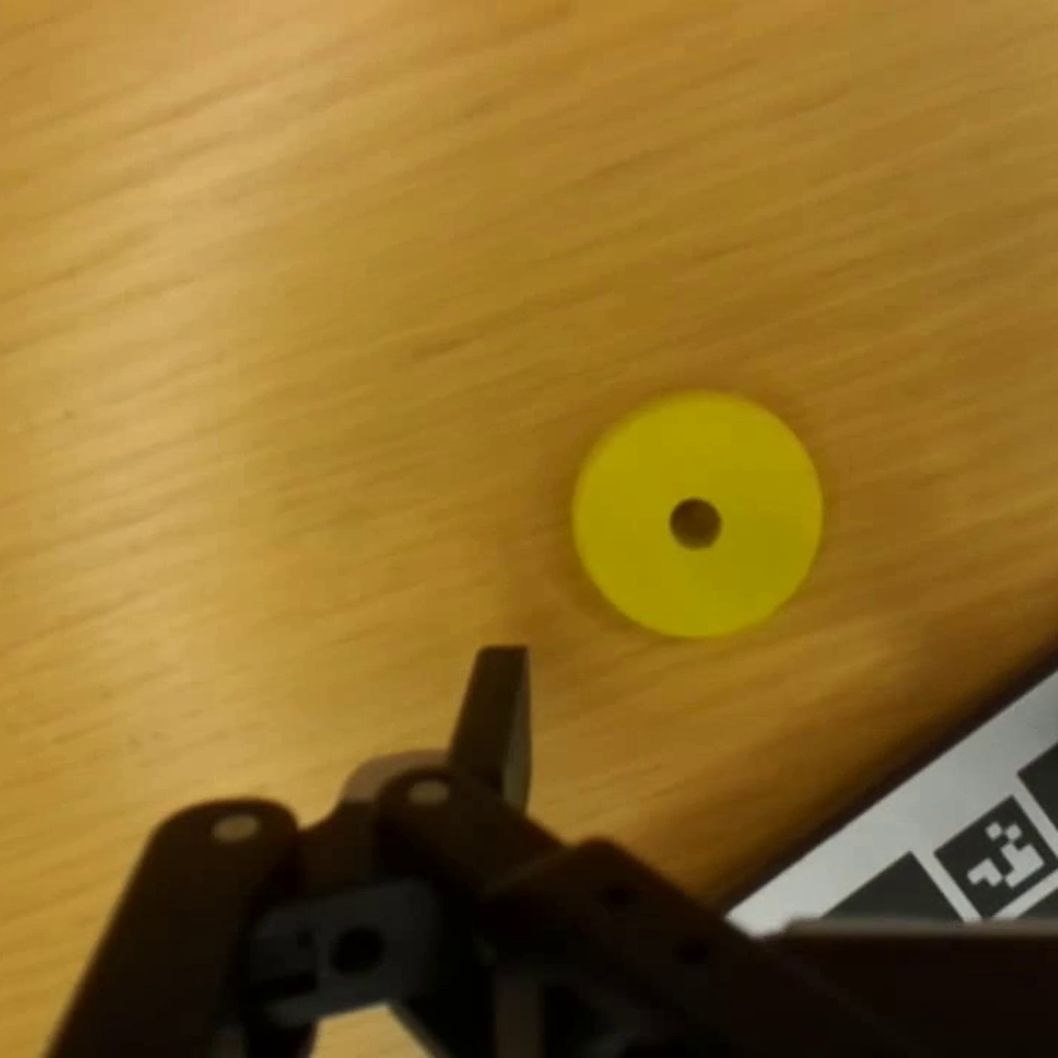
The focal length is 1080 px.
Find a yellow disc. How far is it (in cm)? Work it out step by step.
Position in the image: (695, 487)
Edge pixels: (573, 515), (820, 515)
Apparent size = 820 − 573 = 247 px
Real size ≈ 3.6 cm
Depth = focal length × real size / apparent size = 1080 × 3.6 / 247 = 15.7 cm
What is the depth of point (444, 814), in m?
0.111
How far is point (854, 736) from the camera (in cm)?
17.6
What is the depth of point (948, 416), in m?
0.164
